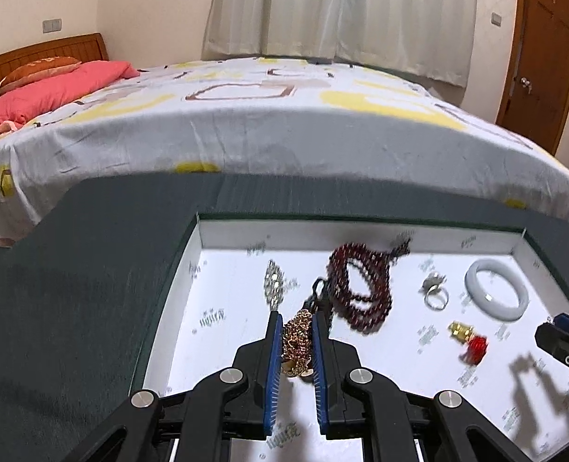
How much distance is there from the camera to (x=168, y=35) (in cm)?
143.6

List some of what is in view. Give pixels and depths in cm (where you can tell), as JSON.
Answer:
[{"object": "gold chain", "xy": [297, 346]}, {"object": "bed", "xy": [251, 127], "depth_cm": 40.3}, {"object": "silver ring", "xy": [435, 292]}, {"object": "wooden door", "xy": [540, 43]}, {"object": "grey cloth", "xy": [41, 322]}, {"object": "white bangle", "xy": [496, 290]}]

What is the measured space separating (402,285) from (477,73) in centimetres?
201.3

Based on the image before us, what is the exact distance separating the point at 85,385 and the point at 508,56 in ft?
7.97

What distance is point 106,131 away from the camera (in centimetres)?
41.5

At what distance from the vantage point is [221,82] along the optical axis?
66.8cm

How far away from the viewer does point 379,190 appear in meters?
0.38

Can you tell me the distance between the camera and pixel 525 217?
35.3 centimetres

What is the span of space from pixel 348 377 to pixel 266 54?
175.5cm

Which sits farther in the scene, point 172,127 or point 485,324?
point 172,127

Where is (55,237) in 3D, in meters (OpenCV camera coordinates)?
(-0.267, 0.002, 0.257)

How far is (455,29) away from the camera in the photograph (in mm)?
1206

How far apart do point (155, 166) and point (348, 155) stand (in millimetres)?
300

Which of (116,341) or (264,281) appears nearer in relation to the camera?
(116,341)

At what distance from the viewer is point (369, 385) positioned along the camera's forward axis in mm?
66

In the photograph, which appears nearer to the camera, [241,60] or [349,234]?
[349,234]

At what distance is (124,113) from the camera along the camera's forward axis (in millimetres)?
442

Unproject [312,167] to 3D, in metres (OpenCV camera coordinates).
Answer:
(0.040, -0.093, 0.411)
